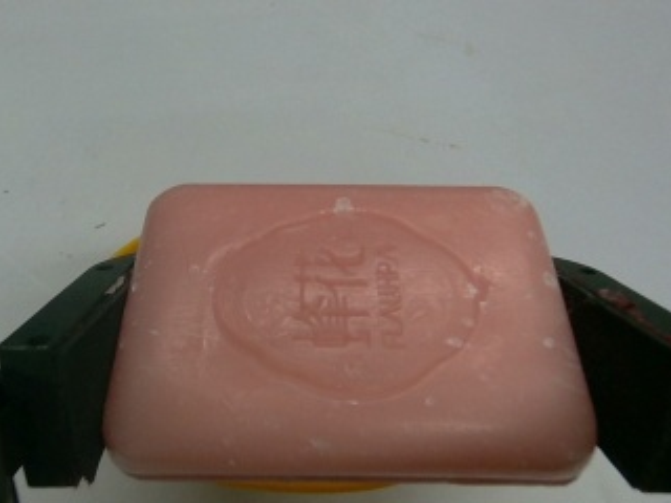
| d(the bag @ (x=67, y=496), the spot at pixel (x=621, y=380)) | Not found |
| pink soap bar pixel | (x=351, y=336) |
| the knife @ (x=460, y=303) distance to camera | Not found |
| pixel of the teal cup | Not found |
